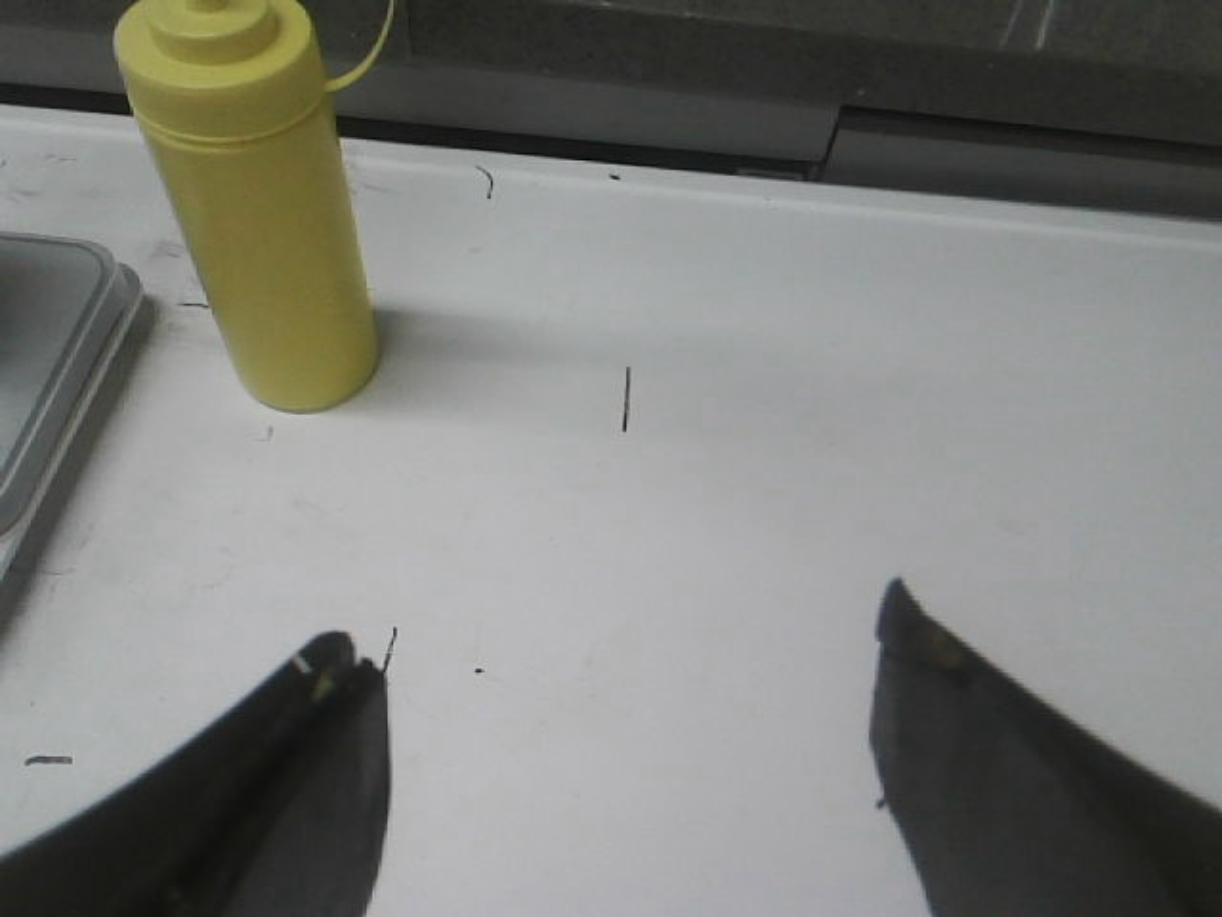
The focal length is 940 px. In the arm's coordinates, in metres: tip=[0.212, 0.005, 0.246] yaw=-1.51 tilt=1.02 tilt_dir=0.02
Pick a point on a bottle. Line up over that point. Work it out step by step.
Bottle: pixel (222, 75)
Going straight down, the gripper lands: below the picture
Gap right in the picture ≈ -0.114 m
Gap up in the picture ≈ 0.214 m
Picture right, in the arm's axes = (cos(yaw), sin(yaw)) = (cos(-1.51), sin(-1.51)) = (0.061, -0.998)
Picture up, in the arm's axes = (-sin(yaw), cos(yaw)) = (0.998, 0.061)
Move = gap right × picture right + gap up × picture up = -0.114 × (0.061, -0.998) + 0.214 × (0.998, 0.061) = (0.207, 0.127) m
Goal = tip + move = (0.212, 0.005) + (0.207, 0.127) = (0.419, 0.132) m
Distance to move = √(0.207² + 0.127²) = 0.243 m
Already lined up (within 0.02 m)? 0.243 ≥ 0.02, so no
